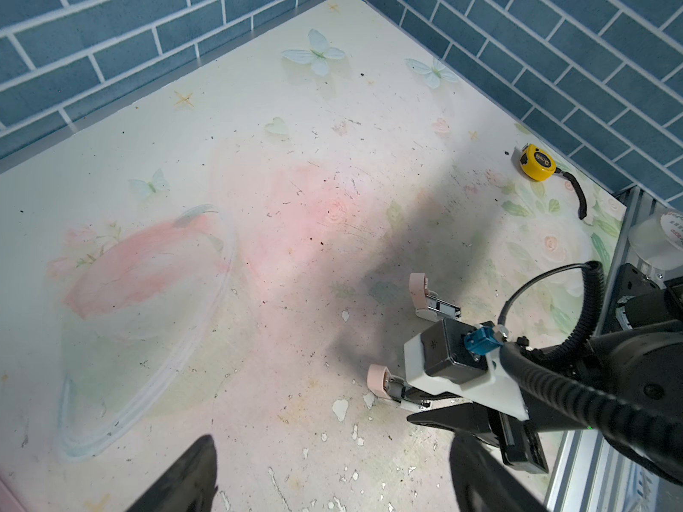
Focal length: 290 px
* **the yellow tape measure located at (536, 161) depth (from camera):** 53.2 cm.
* **the point at (123, 314) depth (from camera):** 29.1 cm.
* **the point at (185, 413) depth (from camera):** 26.9 cm.
* **the point at (377, 108) depth (from camera):** 51.8 cm.
* **the point at (250, 243) depth (from camera):** 35.8 cm.
